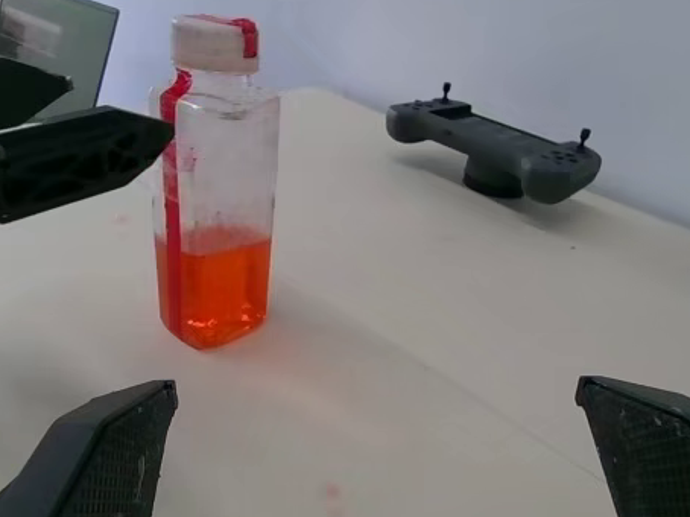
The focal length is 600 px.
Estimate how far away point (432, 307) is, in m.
0.39
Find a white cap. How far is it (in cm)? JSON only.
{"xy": [207, 41], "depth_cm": 24.5}
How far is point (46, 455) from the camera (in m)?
0.07
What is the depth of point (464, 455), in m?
0.28
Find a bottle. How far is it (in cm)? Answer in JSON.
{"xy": [213, 231], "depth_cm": 29.6}
